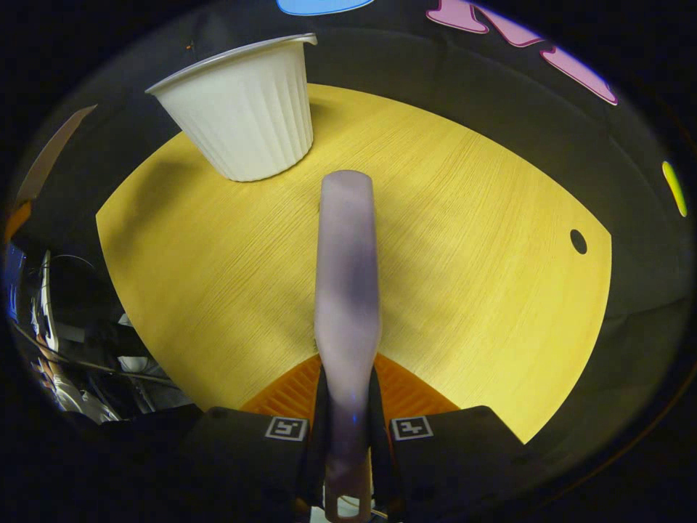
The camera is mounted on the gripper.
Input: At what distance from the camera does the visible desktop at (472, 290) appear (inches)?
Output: about 7.8 in
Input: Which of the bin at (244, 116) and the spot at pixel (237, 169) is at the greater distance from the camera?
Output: the spot at pixel (237, 169)
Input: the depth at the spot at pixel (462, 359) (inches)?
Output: about 6.9 in
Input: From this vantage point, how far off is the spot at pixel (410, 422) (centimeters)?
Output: about 6.6 cm
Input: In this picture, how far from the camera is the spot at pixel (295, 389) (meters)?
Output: about 0.098 m
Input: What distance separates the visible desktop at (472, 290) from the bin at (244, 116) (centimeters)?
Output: about 27.9 cm
